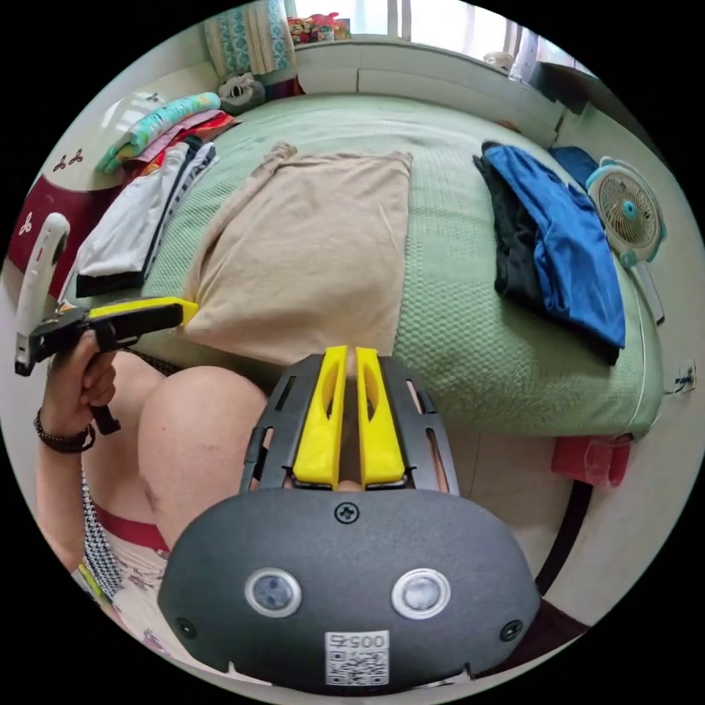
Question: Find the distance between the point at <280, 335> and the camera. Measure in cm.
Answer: Close to 19.8 centimeters.

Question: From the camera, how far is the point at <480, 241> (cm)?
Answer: 21.9 centimeters or so.

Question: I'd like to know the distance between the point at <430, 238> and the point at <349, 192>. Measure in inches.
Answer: About 5.3 inches, straight-line.

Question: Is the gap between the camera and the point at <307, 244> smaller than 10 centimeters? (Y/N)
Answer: N

